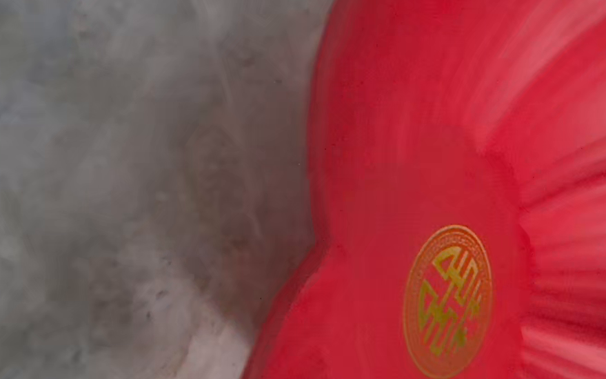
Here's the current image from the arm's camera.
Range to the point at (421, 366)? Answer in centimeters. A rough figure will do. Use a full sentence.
In this image, the depth of the point at (421, 366) is roughly 18 cm.
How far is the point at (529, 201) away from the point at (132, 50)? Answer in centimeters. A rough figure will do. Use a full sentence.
Measured in 3D, the distance from the point at (529, 201) to the point at (132, 50) is 19 cm.
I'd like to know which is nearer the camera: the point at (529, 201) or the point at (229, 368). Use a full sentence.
When the point at (529, 201) and the point at (229, 368) are compared by distance to the camera, the closer is the point at (229, 368).
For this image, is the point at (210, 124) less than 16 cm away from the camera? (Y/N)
Y.
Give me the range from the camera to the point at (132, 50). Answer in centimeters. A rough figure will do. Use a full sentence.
The estimated depth of the point at (132, 50) from the camera is 12 cm.
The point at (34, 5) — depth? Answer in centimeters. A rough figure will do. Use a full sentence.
The point at (34, 5) has a depth from the camera of 11 cm.
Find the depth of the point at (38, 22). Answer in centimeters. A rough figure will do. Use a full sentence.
As far as I can tell, the point at (38, 22) is 11 cm from the camera.
